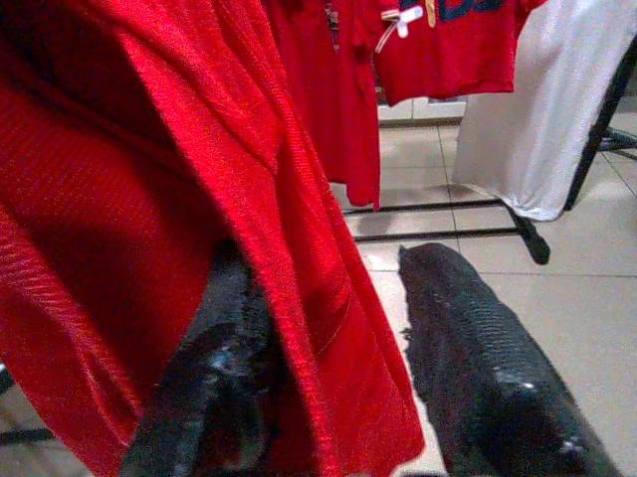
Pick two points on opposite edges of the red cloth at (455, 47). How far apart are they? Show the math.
Physical size: about 28.1 cm
Endpoints: (375, 57), (516, 41)
Apparent size = sqrt((516 - 375)^2 + (57 - 41)^2) = 142 px
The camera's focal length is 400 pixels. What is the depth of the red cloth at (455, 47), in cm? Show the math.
Distance = focal length * physical size / apparent size = 400 * 28.1 / 142 = 79.2 cm
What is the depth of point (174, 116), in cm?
6.2
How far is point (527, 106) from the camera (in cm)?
93.8
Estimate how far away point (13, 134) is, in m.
0.067
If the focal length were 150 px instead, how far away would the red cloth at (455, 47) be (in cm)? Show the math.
Distance = focal length * physical size / apparent size = 150 * 28.1 / 142 = 29.7 cm
